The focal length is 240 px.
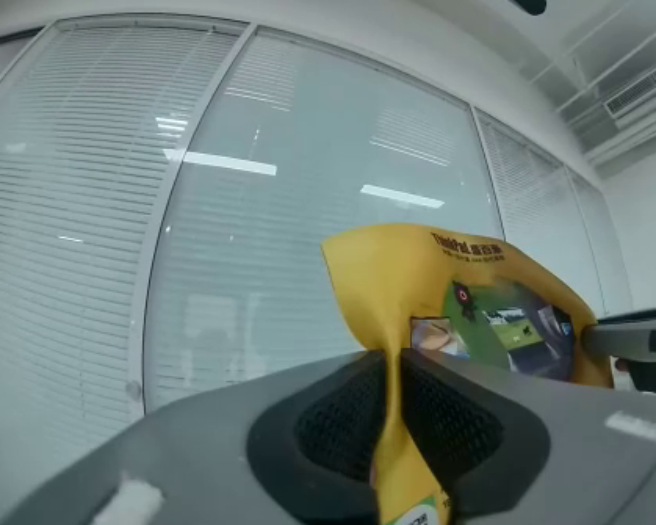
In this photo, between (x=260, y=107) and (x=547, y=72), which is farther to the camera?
(x=547, y=72)

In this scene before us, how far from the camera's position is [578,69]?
3.061 feet

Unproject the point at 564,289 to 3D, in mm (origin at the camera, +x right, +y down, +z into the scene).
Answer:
(208, 32, 146)

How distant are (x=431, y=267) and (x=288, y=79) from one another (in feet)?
2.59

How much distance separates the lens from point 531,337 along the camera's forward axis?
0.14 metres

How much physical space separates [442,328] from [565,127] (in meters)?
2.87

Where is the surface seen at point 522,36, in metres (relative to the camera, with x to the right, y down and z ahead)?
(1.452, -1.853, 0.968)

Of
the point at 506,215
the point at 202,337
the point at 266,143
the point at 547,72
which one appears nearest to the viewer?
the point at 202,337

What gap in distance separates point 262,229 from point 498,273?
18.59 inches

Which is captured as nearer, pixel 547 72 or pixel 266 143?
pixel 266 143

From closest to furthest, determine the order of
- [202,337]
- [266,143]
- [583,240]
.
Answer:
[202,337] < [266,143] < [583,240]

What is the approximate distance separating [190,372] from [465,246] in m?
0.52

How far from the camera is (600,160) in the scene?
1251 millimetres

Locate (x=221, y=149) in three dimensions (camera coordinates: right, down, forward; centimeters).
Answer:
(-27.2, -26.4, 54.5)

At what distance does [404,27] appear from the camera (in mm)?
917

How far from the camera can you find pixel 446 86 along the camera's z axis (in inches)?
33.07

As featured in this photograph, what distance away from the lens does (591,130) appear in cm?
130.9

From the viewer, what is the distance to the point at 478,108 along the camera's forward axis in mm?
886

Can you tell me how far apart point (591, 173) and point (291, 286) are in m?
2.82

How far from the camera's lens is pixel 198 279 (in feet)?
1.57

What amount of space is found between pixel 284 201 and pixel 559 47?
259.9 centimetres

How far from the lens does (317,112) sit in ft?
2.09

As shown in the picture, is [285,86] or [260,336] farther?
[285,86]
